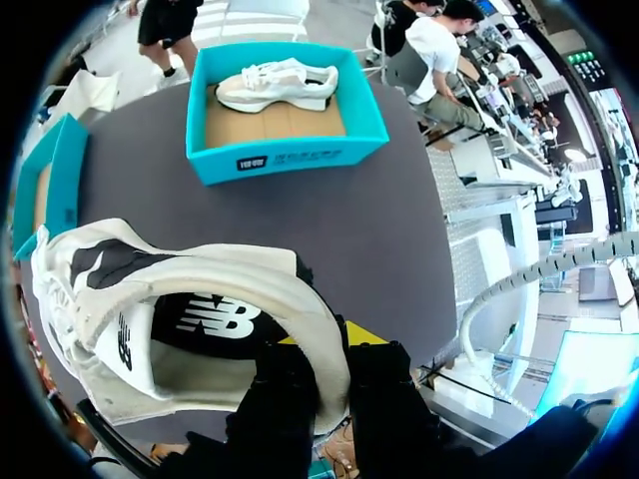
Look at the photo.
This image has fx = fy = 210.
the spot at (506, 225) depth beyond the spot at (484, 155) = 30.3 inches.
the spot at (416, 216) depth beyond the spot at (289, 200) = 5.7 inches.
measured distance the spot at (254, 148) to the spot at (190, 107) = 5.9 inches.
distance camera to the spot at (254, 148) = 11.3 inches.
